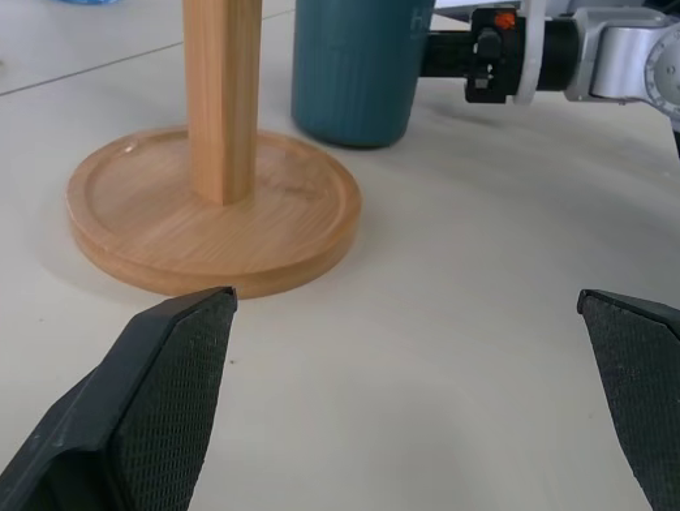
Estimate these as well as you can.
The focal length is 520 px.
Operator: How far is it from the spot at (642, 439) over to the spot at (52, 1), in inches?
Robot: 20.7 inches
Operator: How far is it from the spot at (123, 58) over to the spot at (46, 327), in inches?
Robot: 10.1 inches
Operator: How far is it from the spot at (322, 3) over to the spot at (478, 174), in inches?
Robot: 5.2 inches
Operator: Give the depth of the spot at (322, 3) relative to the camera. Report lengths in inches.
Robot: 10.7 inches
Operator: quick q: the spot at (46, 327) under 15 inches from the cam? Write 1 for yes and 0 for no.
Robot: 1
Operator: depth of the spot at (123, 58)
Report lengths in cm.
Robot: 36.9 centimetres
